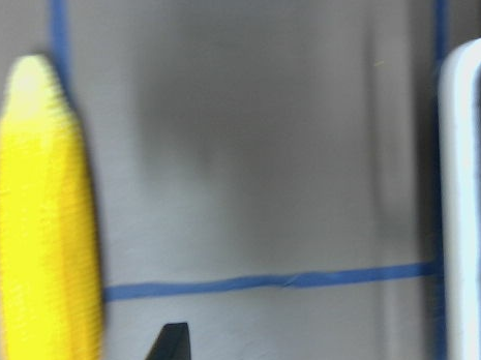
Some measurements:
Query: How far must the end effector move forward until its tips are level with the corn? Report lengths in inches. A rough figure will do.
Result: 3
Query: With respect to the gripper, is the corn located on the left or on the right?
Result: left
